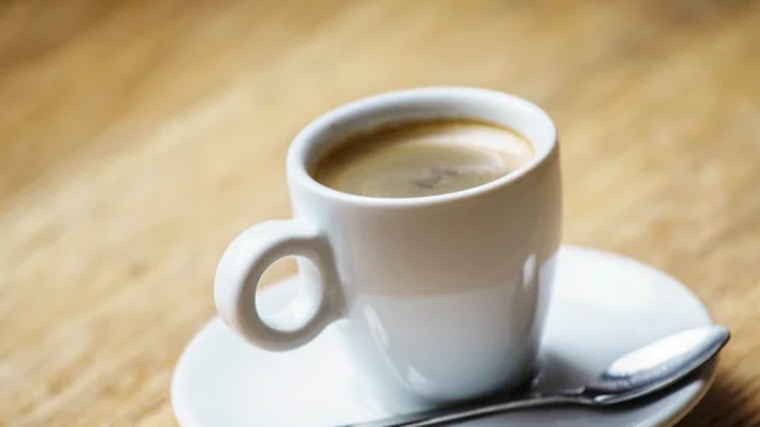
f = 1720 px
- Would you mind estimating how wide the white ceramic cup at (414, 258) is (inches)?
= 2.7
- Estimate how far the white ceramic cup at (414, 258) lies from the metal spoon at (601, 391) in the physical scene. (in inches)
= 2.0
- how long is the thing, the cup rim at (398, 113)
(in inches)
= 2.5
